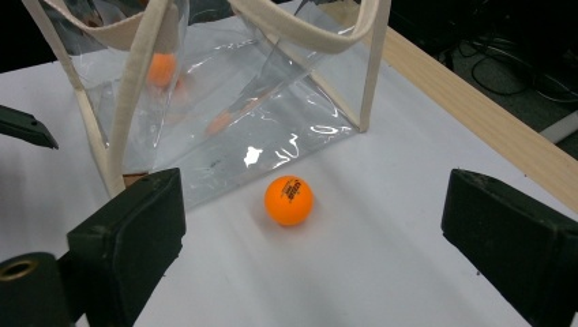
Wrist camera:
Vertical direction of the bag located at (221, 85) from the orange ball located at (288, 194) in the frame: up
versus the orange ball, the bag located at (221, 85) in camera depth: farther
